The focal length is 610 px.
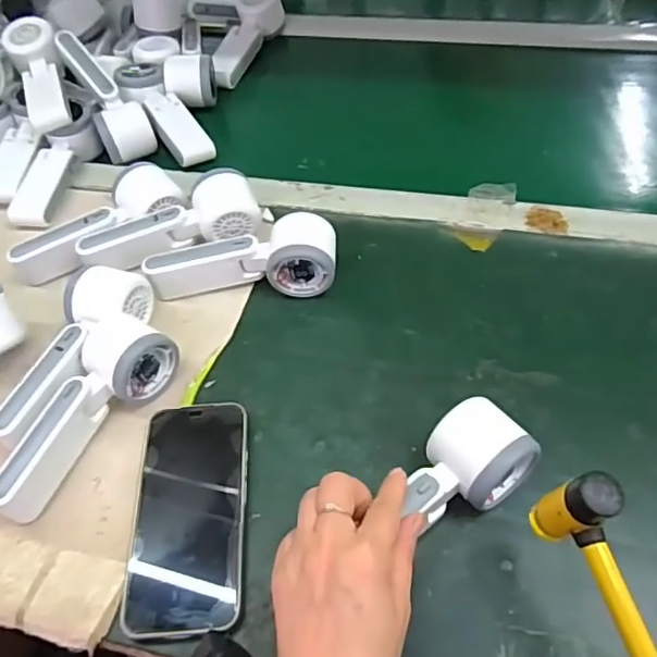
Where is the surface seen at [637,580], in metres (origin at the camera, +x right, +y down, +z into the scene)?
(0.196, 0.159, 0.385)

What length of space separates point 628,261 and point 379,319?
0.730 feet

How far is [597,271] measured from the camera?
0.531m

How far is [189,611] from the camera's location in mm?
384

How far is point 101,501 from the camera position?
0.445 meters

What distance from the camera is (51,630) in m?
0.394

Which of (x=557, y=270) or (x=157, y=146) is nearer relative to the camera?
(x=557, y=270)

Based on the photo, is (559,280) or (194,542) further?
(559,280)

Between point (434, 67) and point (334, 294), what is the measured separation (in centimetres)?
127.1

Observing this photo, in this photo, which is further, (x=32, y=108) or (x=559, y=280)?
(x=32, y=108)

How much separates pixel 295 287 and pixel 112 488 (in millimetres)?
220

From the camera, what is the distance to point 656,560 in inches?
15.28

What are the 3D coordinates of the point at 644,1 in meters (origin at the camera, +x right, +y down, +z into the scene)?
(0.439, -0.454, 0.846)

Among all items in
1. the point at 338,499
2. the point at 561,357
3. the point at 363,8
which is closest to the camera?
the point at 338,499

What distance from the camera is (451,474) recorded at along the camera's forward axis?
39.4 centimetres

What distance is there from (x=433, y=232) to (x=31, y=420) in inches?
14.72

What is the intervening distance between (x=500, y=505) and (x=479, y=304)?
181 millimetres

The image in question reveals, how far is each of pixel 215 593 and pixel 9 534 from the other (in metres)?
0.165

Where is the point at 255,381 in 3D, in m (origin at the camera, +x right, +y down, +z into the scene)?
(-0.060, 0.043, 0.495)

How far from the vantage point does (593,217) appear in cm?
56.6

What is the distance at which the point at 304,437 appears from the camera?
460 millimetres

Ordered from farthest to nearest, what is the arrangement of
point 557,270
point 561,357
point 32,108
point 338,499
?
1. point 32,108
2. point 557,270
3. point 561,357
4. point 338,499

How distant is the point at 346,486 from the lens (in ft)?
1.136
